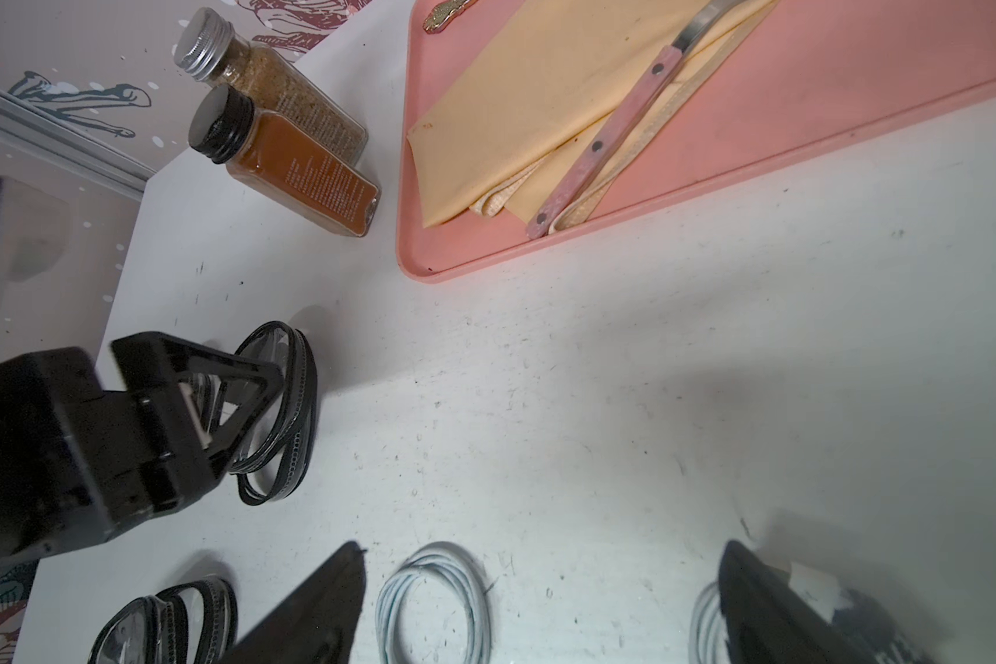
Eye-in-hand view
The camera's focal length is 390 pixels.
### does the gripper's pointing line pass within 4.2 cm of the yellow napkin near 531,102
no

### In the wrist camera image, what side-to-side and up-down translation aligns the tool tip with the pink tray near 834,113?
right by 12.7 cm and up by 9.3 cm

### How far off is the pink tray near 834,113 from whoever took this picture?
17.2 cm

